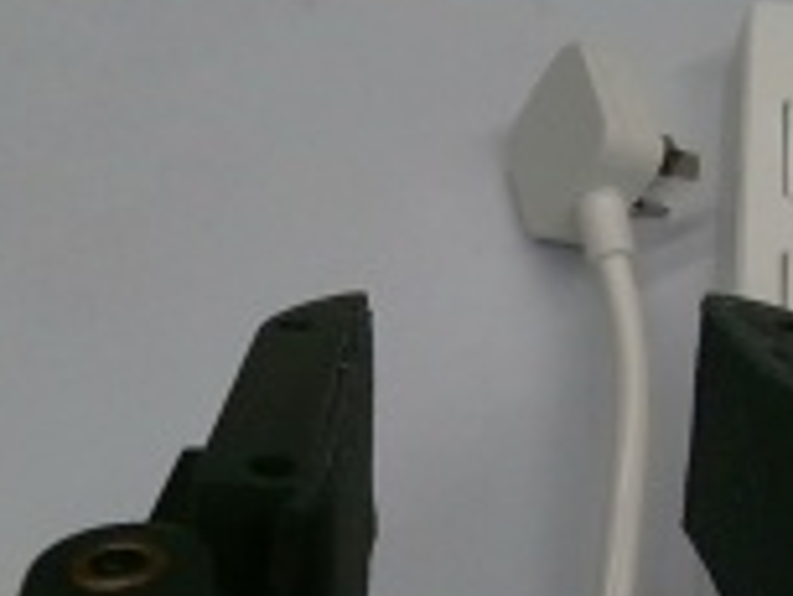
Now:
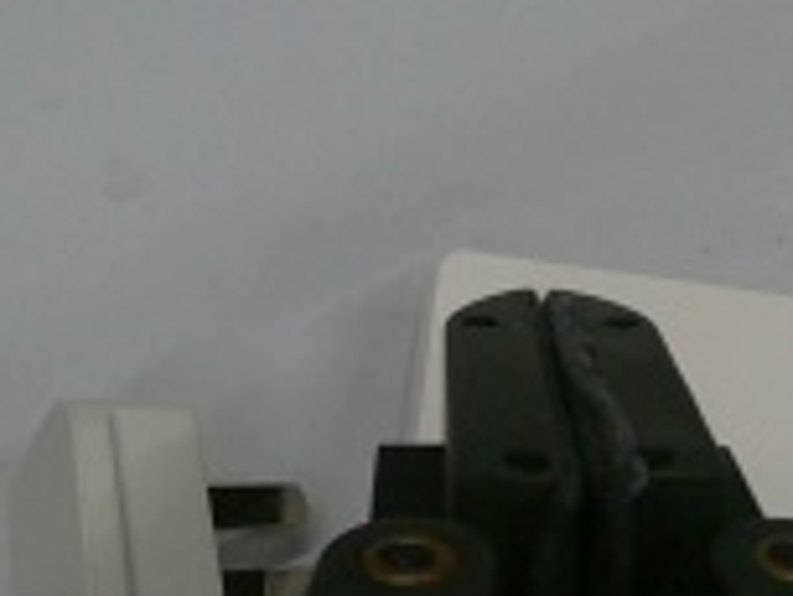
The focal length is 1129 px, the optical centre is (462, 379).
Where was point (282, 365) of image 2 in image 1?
[648, 94]
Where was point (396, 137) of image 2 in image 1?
out of view
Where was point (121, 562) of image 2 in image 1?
[613, 109]
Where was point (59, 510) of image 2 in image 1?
[568, 103]
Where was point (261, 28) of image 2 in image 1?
out of view
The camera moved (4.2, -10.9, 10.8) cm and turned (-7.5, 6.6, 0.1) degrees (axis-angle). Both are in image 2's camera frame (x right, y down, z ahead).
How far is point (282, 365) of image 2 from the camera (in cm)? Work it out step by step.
In image 1: (648, 94)
Lens distortion: small
Without the rotation = (648, 94) rotated by (7.5, -6.6, -0.1) degrees = (521, -65)
Shift in y = -65 - 365 = -430 px
Pixels from centre = -65 - 379 = -444 px
Depth = (focal length × move down - pixels from centre × move ahead) / shift = (1129 × (-10.9) - (-444) × 10.8) / (-430) = (-12306.1 - (-4795.2)) / (-430) = -7510.9 / (-430) = 17.5 cm
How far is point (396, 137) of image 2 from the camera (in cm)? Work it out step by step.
In image 1: out of view, so can't triangulate
Estimated depth ≈ 19.2 cm
